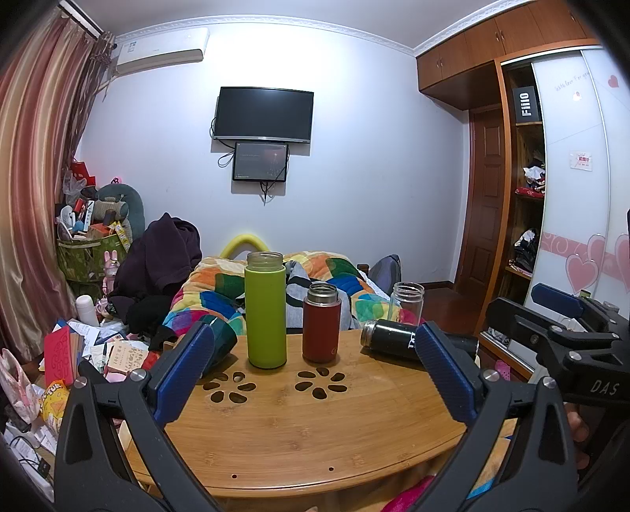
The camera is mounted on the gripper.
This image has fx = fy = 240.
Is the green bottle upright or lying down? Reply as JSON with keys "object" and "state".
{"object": "green bottle", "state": "upright"}
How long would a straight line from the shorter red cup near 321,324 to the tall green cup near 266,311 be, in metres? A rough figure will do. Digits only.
0.1
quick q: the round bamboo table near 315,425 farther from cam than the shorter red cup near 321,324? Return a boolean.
false
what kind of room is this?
a cluttered bedroom
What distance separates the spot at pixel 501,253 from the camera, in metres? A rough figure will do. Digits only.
1.2
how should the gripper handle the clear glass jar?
gently, by the sides; it can break
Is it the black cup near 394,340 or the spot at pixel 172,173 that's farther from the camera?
spot at pixel 172,173
